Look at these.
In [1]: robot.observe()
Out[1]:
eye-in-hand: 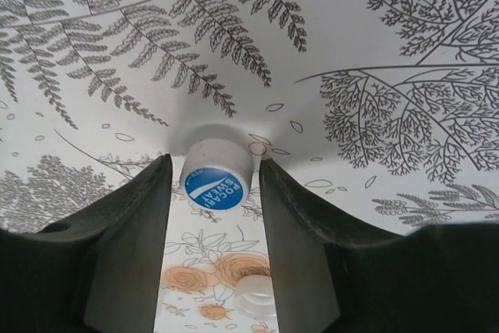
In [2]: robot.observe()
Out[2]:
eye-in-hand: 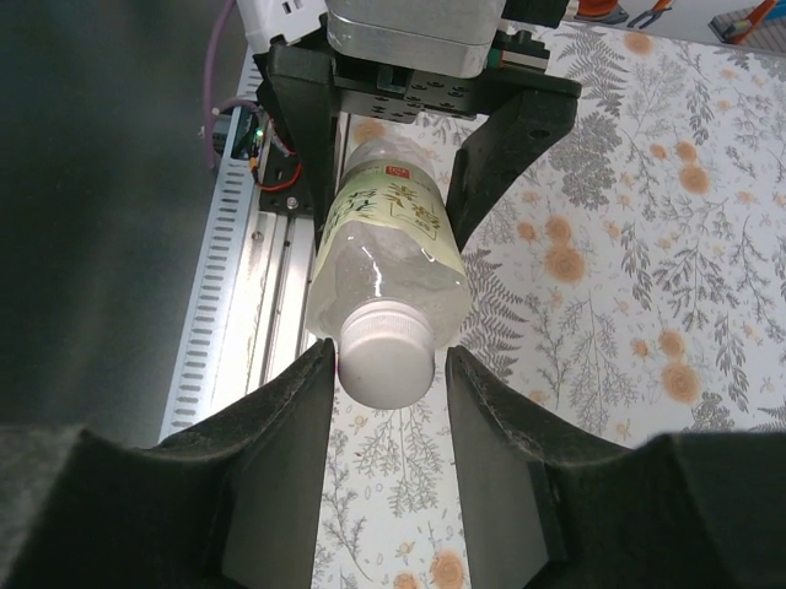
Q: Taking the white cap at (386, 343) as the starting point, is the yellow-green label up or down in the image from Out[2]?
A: up
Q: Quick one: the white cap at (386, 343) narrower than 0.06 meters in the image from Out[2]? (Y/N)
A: Y
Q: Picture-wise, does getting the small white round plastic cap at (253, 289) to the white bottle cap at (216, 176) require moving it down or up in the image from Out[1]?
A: up
